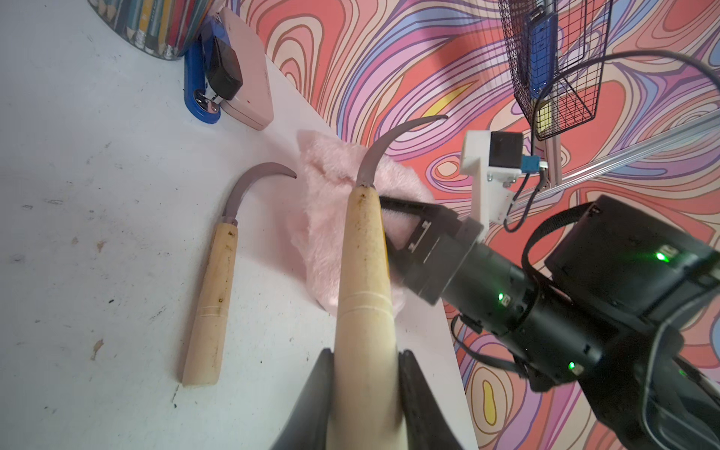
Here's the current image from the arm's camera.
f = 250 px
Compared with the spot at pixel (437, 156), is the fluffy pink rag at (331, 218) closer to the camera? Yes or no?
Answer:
Yes.
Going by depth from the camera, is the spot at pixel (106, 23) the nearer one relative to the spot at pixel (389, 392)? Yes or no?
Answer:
No.
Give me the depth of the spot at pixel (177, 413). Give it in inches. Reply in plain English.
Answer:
The spot at pixel (177, 413) appears at a camera distance of 7 inches.
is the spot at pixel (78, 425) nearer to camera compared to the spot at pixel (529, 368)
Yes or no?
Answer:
Yes.
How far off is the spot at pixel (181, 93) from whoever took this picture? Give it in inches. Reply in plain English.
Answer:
The estimated depth of the spot at pixel (181, 93) from the camera is 11 inches.
